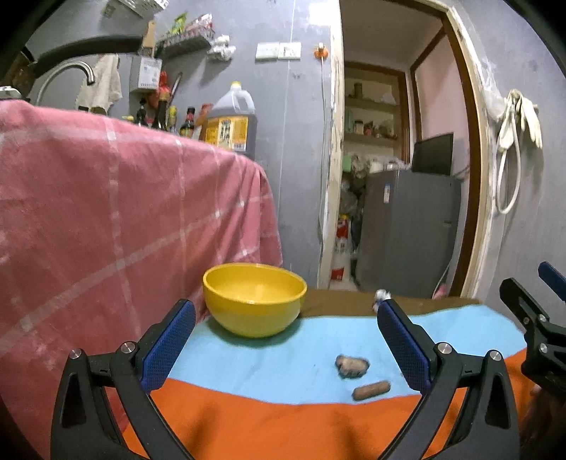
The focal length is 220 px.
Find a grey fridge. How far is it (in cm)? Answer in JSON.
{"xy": [411, 211], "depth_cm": 100.8}
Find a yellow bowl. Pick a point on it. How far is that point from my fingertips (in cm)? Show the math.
Where the fingertips would meet: at (283, 294), depth ≈ 13.1 cm
Yellow bowl: at (230, 285), depth ≈ 31.9 cm
Forward = object depth - fingertip depth = 31.9 - 13.1 = 18.8 cm
Right of the fingertips ≈ -8.1 cm
Down from the fingertips ≈ 3.6 cm
Distance = sqrt(forward^2 + right^2 + down^2) = sqrt(18.8^2 + (-8.1)^2 + 3.6^2) = 20.8 cm
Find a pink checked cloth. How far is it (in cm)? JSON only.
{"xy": [116, 214], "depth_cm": 13.2}
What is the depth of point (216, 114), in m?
0.484
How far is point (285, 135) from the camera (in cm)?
67.1
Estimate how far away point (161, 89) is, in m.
0.616
